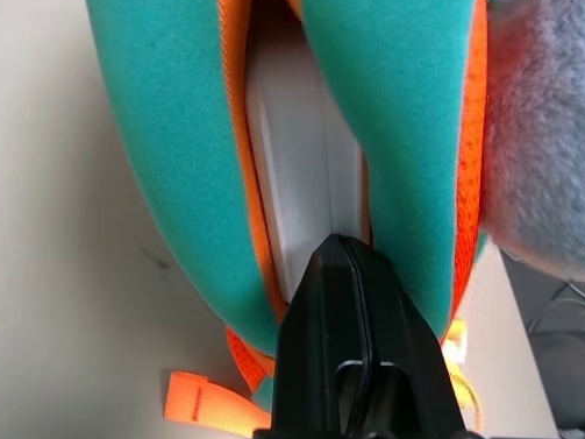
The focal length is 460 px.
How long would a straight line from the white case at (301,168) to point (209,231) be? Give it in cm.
3 centimetres
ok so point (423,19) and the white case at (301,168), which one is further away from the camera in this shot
The white case at (301,168)
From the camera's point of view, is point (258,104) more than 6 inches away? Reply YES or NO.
NO
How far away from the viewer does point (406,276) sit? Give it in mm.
109 millimetres
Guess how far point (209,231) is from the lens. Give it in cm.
11 centimetres
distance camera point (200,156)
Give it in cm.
10 centimetres
